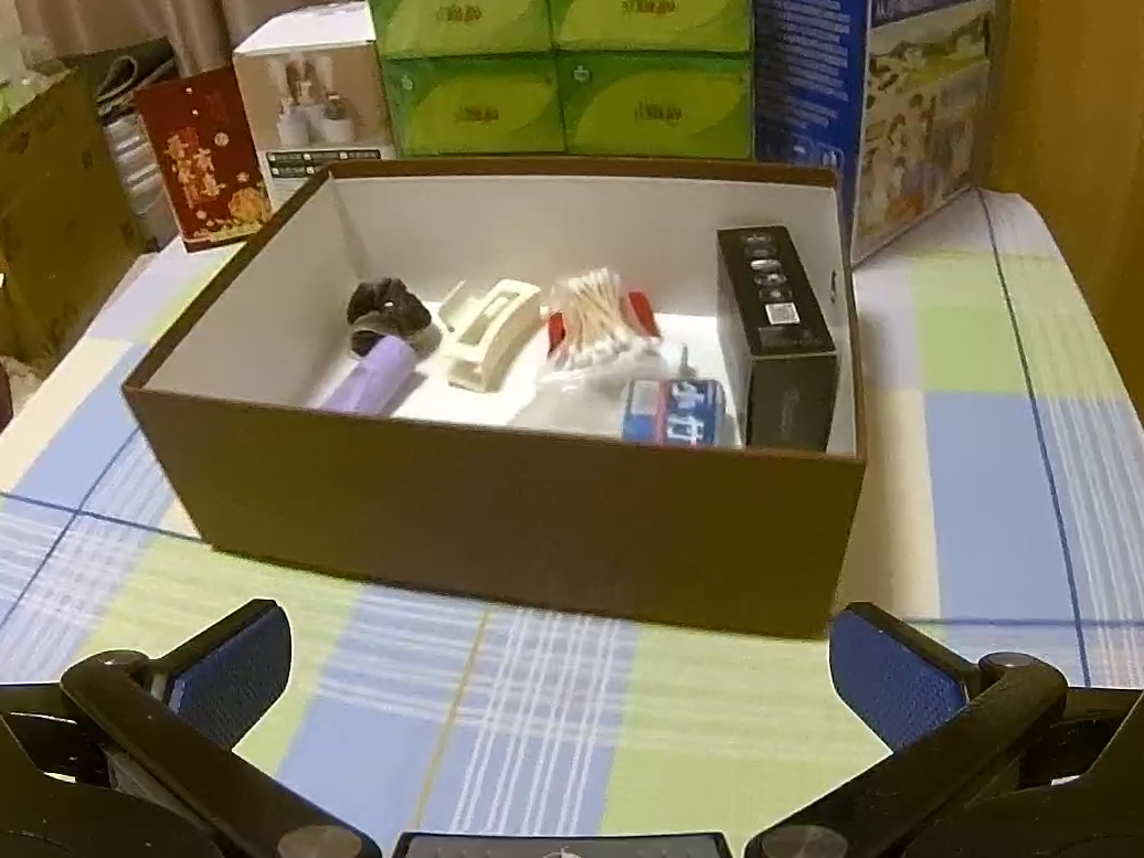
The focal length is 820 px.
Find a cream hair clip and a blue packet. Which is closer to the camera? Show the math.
Cream hair clip: pixel (487, 332), depth ≈ 50.1 cm
Blue packet: pixel (675, 412), depth ≈ 42.2 cm
Compare the depths: 42.2 < 50.1
Closer to the camera: blue packet
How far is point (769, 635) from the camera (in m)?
0.355
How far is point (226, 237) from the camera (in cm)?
67.3
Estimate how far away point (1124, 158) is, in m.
0.578
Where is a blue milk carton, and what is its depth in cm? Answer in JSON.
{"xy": [879, 56], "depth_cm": 46.1}
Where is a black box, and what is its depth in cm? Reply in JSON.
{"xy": [780, 338], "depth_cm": 38.8}
